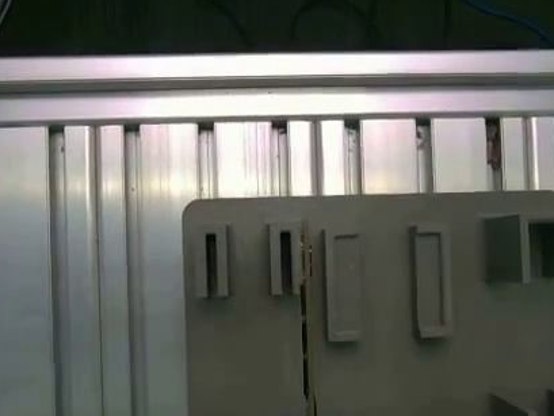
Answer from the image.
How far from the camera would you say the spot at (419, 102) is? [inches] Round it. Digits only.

12

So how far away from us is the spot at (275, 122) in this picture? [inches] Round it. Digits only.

12

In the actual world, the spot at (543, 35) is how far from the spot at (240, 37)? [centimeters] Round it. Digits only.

67

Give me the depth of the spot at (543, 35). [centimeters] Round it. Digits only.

119

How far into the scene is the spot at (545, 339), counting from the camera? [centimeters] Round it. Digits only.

28

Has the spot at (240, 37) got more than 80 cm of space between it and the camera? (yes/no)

yes

